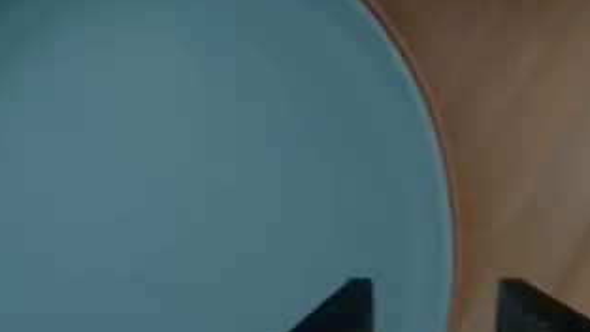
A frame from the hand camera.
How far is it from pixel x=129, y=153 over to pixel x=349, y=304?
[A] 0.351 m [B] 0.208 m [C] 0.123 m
C
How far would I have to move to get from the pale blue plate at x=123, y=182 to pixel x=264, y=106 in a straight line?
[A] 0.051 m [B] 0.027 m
A
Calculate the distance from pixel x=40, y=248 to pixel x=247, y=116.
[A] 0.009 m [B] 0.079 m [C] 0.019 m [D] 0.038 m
B
